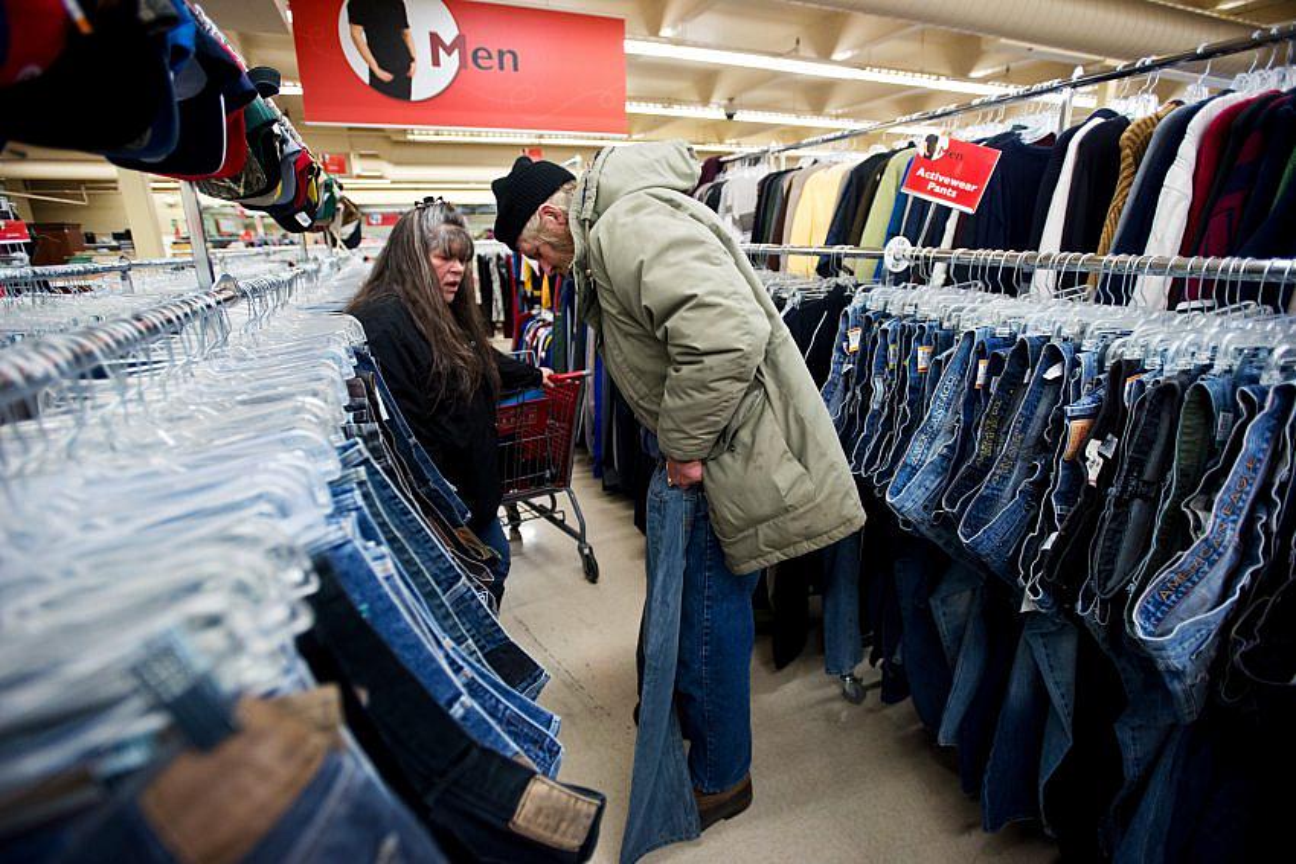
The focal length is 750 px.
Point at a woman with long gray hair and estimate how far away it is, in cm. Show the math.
Location: (444, 357)
Edges: (407, 214), (499, 598)
Span in the image = sqrt((499 - 407)**2 + (598 - 214)**2) = 395 px
True span ~ 100.0 cm
Distance from the camera = focal length * true span / span in the image = 750 * 100.0 / 395 = 189.9 cm
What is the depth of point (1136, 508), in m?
1.268
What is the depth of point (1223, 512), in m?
1.152
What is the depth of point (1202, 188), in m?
1.698
